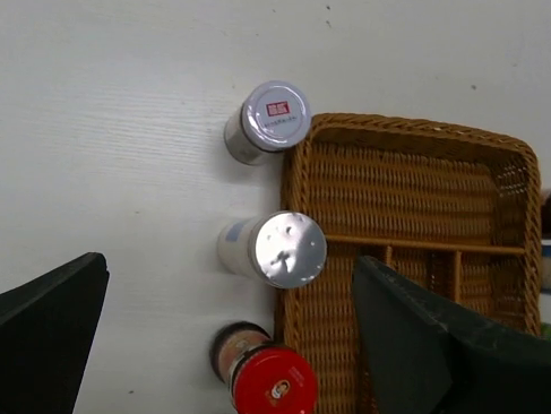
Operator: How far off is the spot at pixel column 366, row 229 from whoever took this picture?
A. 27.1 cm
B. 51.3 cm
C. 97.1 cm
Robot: B.
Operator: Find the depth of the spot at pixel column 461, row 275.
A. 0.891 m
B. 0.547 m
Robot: B.
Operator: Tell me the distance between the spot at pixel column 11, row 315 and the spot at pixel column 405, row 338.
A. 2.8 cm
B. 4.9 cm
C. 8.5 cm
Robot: C.
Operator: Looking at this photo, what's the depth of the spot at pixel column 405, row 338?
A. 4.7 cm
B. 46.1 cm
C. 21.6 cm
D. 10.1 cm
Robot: D.
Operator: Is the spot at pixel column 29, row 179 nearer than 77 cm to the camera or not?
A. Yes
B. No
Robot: A.
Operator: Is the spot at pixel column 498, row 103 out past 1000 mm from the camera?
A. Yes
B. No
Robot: B.
